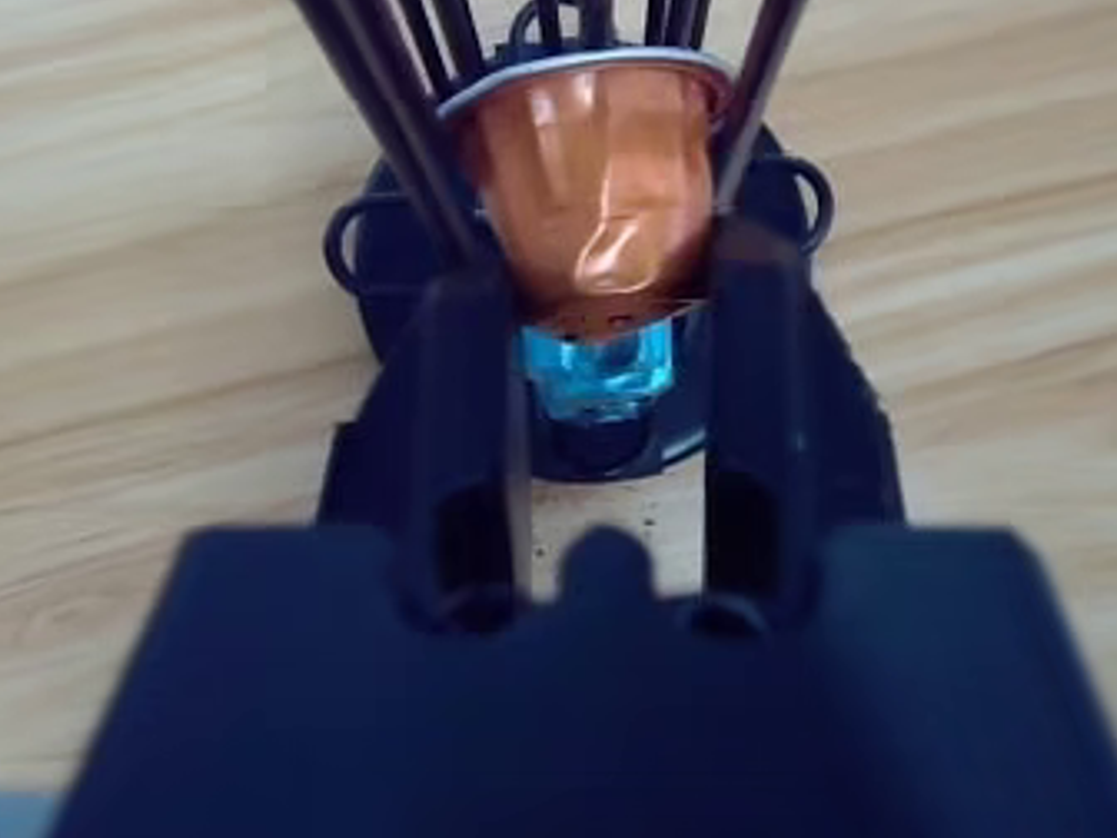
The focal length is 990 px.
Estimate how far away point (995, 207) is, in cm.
24.7
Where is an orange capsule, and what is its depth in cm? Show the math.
Position in the image: (593, 177)
Opposite edges: (564, 59), (676, 292)
Span in pixels = sqrt((676 - 564)^2 + (292 - 59)^2) = 259 px
Actual span: about 2.7 cm
Distance from the camera = focal length * actual span / span in pixels = 990 * 2.7 / 259 = 10.3 cm
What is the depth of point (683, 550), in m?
0.225
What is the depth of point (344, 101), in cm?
25.3
